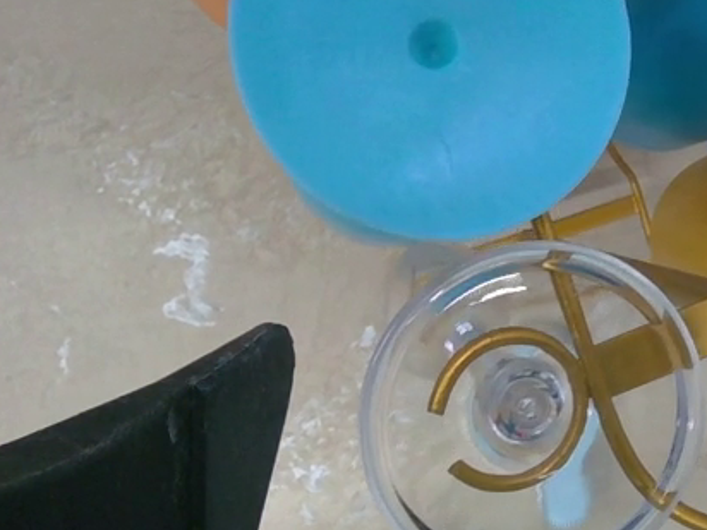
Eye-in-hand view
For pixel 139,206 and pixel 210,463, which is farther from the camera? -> Pixel 139,206.
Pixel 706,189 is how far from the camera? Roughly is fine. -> 26 centimetres.
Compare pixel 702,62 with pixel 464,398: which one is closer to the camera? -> Pixel 464,398.
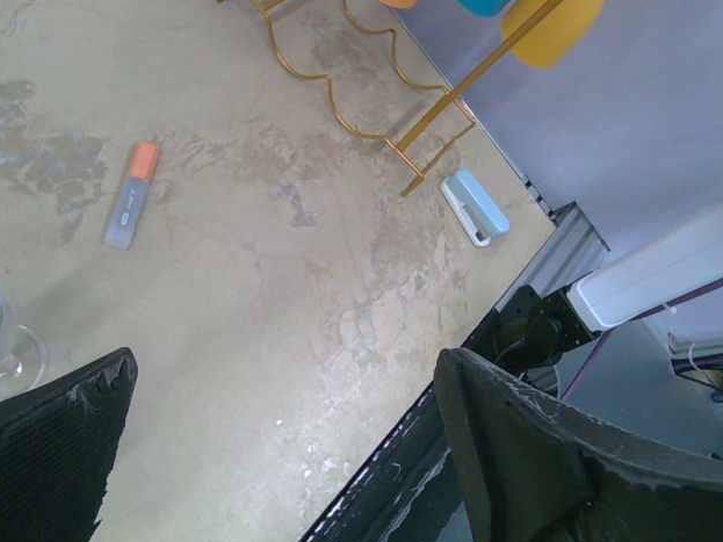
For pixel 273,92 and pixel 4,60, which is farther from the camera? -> Pixel 273,92.
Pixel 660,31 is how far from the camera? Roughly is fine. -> 61 centimetres.
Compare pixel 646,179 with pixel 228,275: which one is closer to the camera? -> Pixel 228,275.
